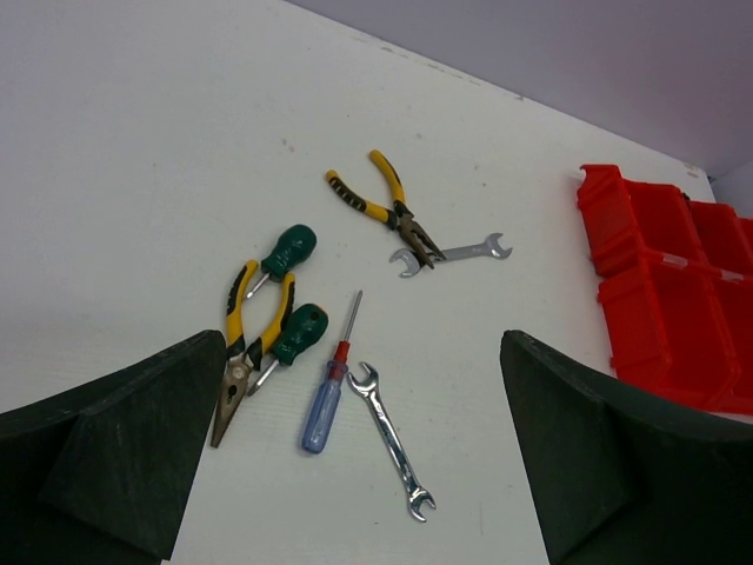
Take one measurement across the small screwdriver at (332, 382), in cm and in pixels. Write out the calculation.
True span ≈ 16.2 cm
Opposite edges: (310, 452), (361, 291)
Span in pixels = sqrt((361 - 310)^2 + (452 - 291)^2) = 169 px
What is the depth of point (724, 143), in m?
0.812
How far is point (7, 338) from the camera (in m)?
0.334
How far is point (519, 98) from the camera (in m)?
0.717
